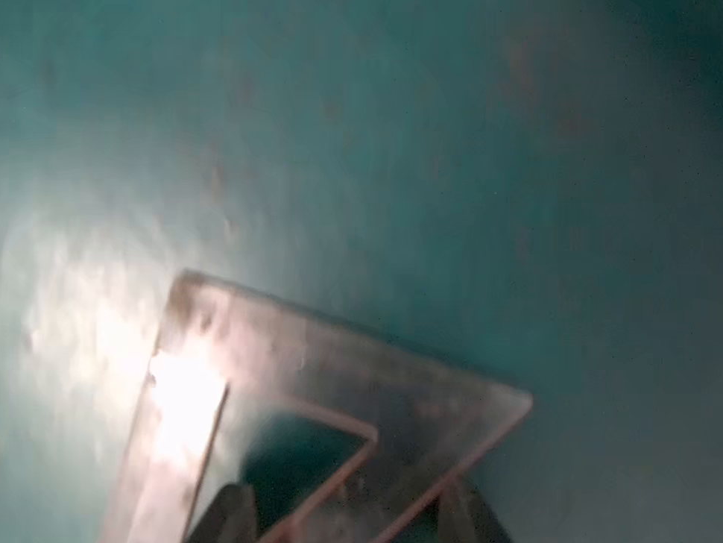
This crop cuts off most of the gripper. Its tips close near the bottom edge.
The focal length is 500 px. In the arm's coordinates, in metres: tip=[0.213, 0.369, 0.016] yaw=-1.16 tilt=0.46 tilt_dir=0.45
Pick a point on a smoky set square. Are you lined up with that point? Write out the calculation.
Smoky set square: at (338, 371)
Going straight down, the gripper lands at: (333, 503)
Gap right in the image ~ 0.001 m
Gap up in the image ~ 0.026 m
Image right, in the arm's axes = (cos(yaw), sin(yaw)) = (cos(-1.16), sin(-1.16)) = (0.399, -0.917)
Image up, in the arm's axes = (-sin(yaw), cos(yaw)) = (0.917, 0.399)
Move = gap right * image right + gap up * image up = 0.001 * (0.399, -0.917) + 0.026 * (0.917, 0.399) = (0.024, 0.009) m
Target = tip + move = (0.213, 0.369) + (0.024, 0.009) = (0.237, 0.378) m
Distance to move = sqrt(0.024**2 + 0.009**2) = 0.026 m
Lined up (within 0.02 m)? 0.026 >= 0.02, so no
